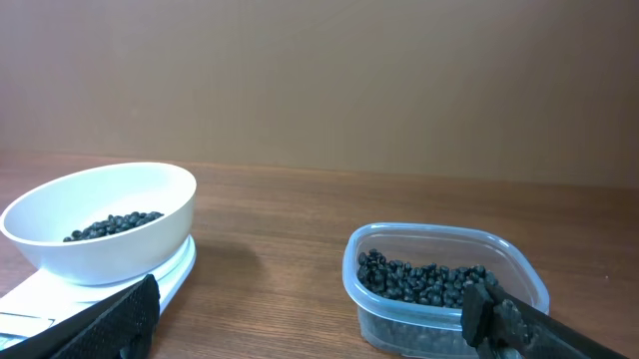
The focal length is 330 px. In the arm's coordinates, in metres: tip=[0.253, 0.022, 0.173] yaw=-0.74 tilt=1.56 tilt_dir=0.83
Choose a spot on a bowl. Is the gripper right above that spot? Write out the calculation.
Bowl: pixel (101, 219)
Going straight down, the gripper lands: below the image
Offset right in the image ≈ -0.257 m
Offset up in the image ≈ 0.253 m
Image right, in the arm's axes = (cos(yaw), sin(yaw)) = (cos(-0.74), sin(-0.74)) = (0.738, -0.674)
Image up, in the arm's axes = (-sin(yaw), cos(yaw)) = (0.674, 0.738)
Move = offset right · image right + offset up · image up = -0.257 · (0.738, -0.674) + 0.253 · (0.674, 0.738) = (-0.019, 0.360) m
New position = tip + move = (0.253, 0.022) + (-0.019, 0.360) = (0.234, 0.382) m
Distance to move = √((-0.019)² + 0.360²) = 0.361 m
Lined up (within 0.02 m)? 0.361 ≥ 0.02, so no
